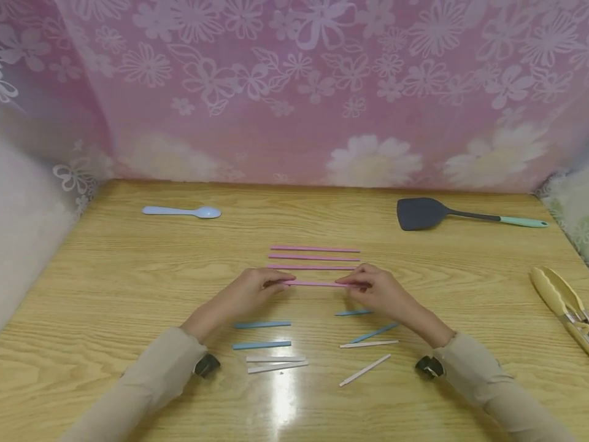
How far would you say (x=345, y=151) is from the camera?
54.7 centimetres

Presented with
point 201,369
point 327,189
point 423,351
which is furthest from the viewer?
point 327,189

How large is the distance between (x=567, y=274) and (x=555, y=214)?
0.543 ft

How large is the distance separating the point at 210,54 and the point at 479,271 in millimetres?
585

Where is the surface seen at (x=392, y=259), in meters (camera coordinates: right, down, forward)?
(0.184, 0.081, 0.545)

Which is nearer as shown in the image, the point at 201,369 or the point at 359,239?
the point at 201,369

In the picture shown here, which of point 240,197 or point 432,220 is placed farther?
point 240,197

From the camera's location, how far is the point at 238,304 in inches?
15.64

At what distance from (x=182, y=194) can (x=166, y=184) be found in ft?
0.163

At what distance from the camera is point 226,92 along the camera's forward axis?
17.38 inches

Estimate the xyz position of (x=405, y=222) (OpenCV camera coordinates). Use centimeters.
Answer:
(23.0, 0.4, 59.9)

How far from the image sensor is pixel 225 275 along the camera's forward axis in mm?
531

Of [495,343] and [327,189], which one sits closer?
[495,343]

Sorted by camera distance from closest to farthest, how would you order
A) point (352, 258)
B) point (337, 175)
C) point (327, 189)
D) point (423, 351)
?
point (423, 351) < point (352, 258) < point (337, 175) < point (327, 189)

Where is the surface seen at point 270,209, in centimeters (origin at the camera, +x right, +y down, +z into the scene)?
(-5.2, -2.7, 63.5)

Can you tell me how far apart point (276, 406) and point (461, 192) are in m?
0.611

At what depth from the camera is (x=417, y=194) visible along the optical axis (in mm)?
671

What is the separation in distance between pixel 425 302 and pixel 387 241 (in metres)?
0.142

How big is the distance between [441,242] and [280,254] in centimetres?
31.9

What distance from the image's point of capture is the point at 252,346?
0.445 m

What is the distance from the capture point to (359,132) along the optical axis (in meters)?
0.507

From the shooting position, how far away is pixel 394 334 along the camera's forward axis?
0.462 metres

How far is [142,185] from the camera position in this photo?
686mm
